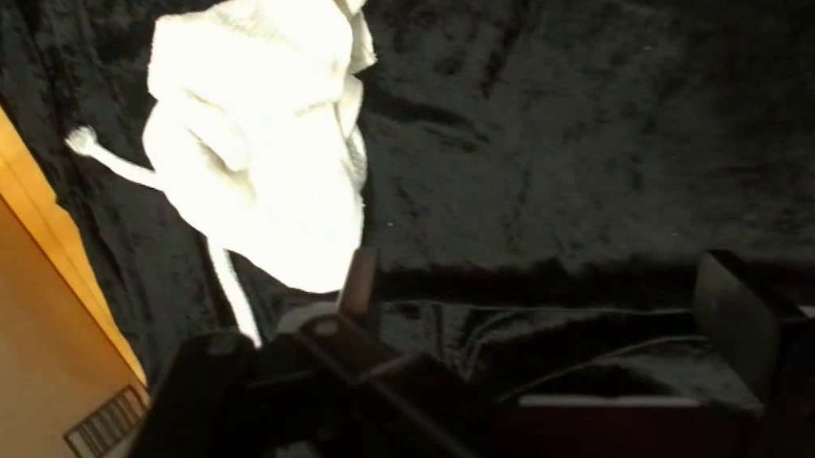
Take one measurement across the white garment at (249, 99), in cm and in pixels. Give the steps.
Real size ≈ 18.8 cm
Opposite edges: (170, 15), (364, 222)
Apparent size = √((364 − 170)² + (222 − 15)²) = 284 px
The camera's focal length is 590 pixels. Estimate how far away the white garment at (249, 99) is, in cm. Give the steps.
Distance from the camera = focal length × real size ÷ apparent size = 590 × 18.8 ÷ 284 = 39.1 cm
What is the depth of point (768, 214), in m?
0.344
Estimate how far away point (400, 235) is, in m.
0.432
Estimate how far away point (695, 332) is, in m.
0.371
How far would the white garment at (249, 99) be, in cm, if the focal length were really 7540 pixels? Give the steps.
Distance from the camera = focal length × real size ÷ apparent size = 7540 × 18.8 ÷ 284 = 499.1 cm
